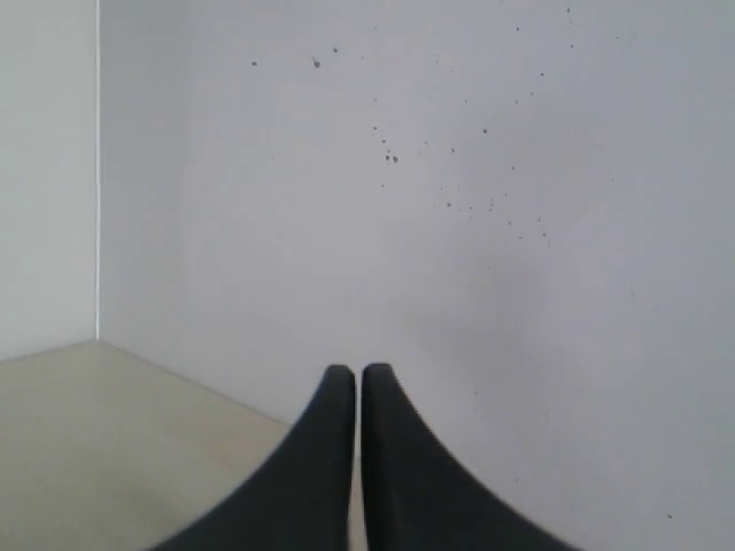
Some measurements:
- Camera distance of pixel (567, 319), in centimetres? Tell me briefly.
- It's 46 cm away.
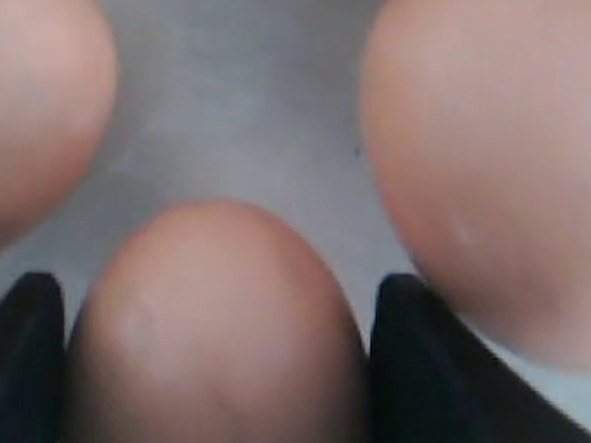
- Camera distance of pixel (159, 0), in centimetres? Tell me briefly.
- It's 13 cm away.
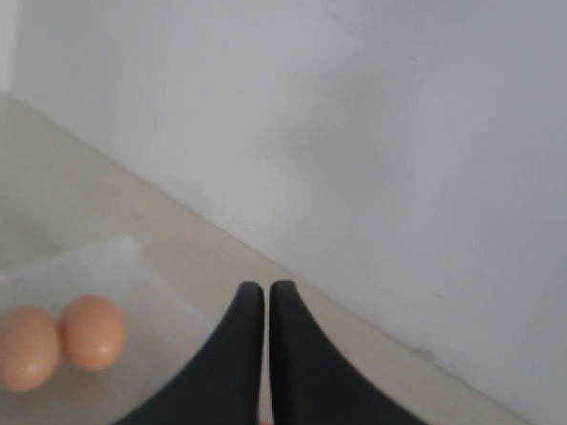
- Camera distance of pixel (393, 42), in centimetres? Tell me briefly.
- It's 43 cm away.
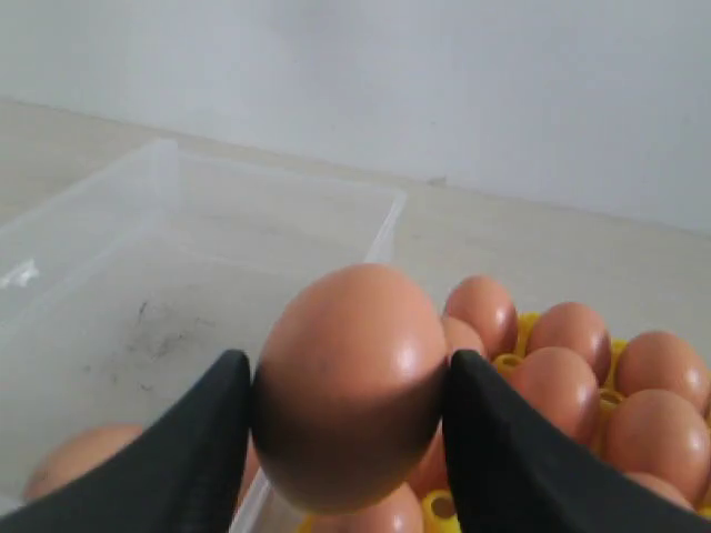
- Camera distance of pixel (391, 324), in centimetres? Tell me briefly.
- It's 10 cm away.
